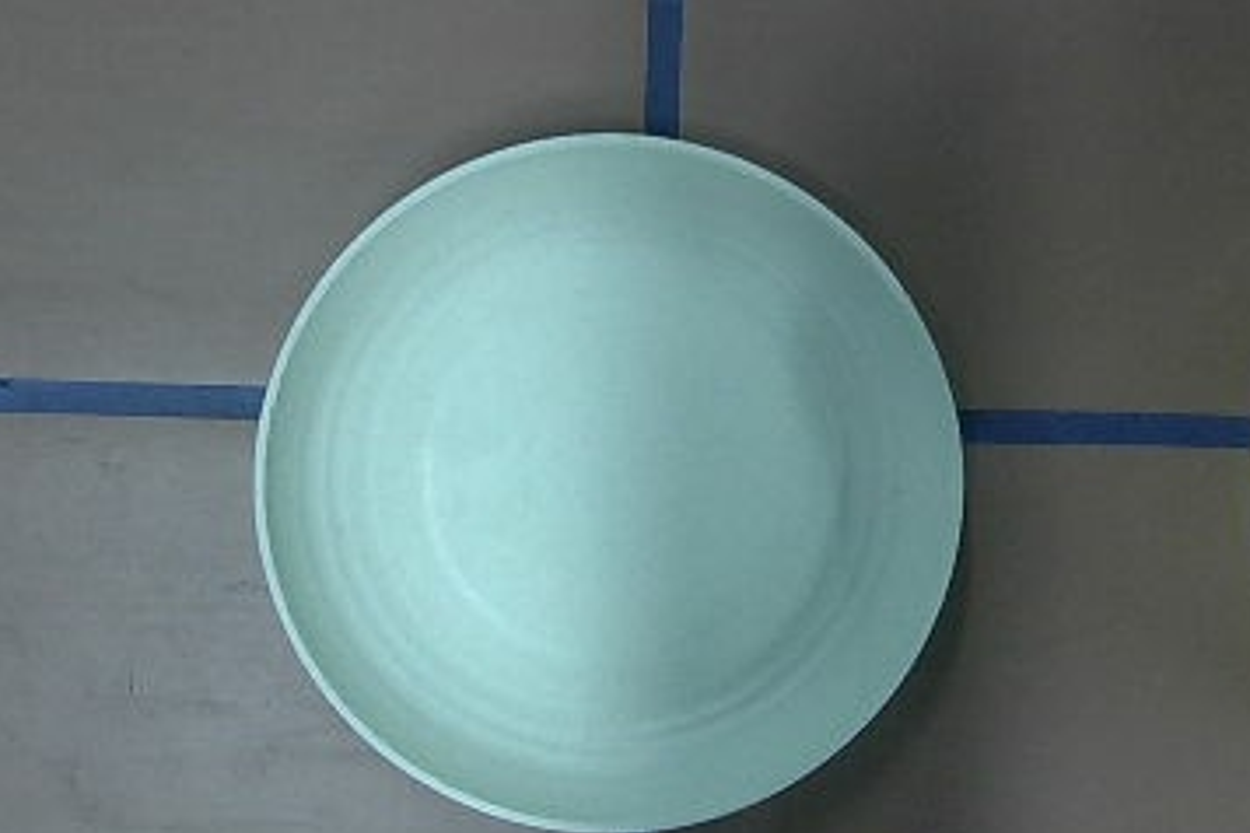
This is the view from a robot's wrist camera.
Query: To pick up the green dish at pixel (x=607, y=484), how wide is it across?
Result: Around 7.9 inches, I'd say.
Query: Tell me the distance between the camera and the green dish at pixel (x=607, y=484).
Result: Close to 19.1 inches.
